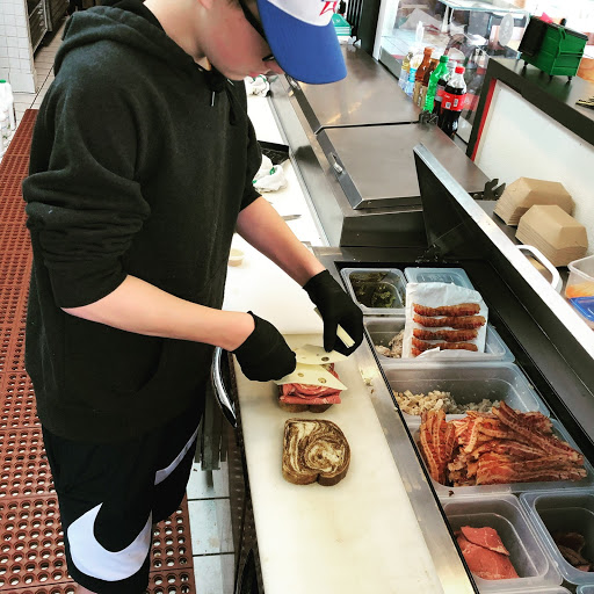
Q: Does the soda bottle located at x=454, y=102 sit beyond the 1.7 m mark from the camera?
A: Yes
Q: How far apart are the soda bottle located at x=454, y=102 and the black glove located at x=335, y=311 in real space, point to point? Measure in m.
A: 1.08 m
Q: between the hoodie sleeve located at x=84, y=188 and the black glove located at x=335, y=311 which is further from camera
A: The black glove
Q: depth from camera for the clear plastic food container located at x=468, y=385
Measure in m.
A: 2.08 m
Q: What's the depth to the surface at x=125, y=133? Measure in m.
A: 1.49 m
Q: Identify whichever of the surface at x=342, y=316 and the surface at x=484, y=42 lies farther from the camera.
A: The surface at x=484, y=42
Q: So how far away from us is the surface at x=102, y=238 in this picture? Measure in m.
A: 1.50 m
